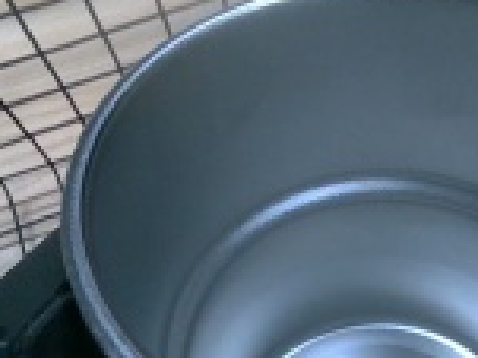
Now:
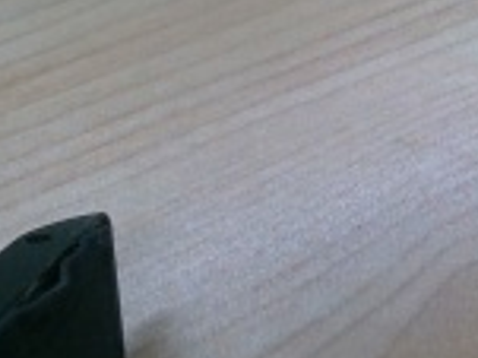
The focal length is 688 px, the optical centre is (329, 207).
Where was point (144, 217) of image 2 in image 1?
out of view
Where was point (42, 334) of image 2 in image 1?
on the gripper
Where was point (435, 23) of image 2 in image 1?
out of view
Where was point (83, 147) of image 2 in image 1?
out of view
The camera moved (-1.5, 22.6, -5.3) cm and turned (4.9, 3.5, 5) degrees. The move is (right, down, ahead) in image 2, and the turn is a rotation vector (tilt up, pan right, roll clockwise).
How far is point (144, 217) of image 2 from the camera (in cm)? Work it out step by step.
In image 1: out of view, so can't triangulate
Depth by eye ~ 11.6 cm
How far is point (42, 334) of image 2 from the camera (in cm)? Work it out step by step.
In image 1: it moves with the camera, so can't triangulate
Depth by eye ~ 7.2 cm
